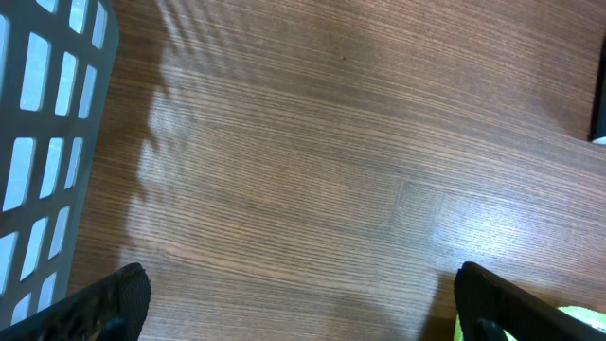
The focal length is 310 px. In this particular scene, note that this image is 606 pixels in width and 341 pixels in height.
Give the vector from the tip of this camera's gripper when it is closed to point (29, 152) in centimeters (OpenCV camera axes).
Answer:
(-11.7, -4.2, 3.5)

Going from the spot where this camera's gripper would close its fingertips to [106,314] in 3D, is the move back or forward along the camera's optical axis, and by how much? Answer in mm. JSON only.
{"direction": "back", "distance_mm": 19}

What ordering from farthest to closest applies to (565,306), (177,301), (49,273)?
(565,306) → (177,301) → (49,273)

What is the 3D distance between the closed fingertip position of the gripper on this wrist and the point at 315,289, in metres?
0.15

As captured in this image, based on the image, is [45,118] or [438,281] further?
[438,281]

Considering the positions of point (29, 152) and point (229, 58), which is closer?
point (29, 152)

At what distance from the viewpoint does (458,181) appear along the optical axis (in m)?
0.25

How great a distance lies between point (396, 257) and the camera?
9.74 inches

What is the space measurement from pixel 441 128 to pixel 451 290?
0.447 feet

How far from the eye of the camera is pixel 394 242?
246 millimetres

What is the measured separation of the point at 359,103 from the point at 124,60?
0.547 ft

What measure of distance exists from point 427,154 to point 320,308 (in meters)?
0.15

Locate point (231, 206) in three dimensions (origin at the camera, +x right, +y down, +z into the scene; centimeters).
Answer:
(-5.3, 2.6, 22.3)

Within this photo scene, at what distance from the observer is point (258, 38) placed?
0.22 m

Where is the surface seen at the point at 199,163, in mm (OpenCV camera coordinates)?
(-74, -6, 218)

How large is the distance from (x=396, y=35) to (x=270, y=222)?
170 millimetres

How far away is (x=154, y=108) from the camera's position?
0.690ft

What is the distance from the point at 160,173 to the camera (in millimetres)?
214

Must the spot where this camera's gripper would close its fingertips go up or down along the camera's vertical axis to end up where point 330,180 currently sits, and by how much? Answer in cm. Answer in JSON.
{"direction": "up", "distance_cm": 2.7}

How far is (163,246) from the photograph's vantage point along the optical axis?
8.56 inches

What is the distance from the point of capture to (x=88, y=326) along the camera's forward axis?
0.232 feet

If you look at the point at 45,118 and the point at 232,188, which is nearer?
the point at 45,118

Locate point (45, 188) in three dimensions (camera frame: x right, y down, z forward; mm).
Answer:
(-127, 9, 149)

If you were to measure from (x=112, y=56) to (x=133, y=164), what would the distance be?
7.2cm

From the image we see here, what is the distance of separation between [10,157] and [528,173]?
0.34 meters

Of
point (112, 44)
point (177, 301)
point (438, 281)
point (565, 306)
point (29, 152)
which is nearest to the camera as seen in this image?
point (29, 152)

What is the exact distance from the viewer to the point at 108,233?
0.21 metres
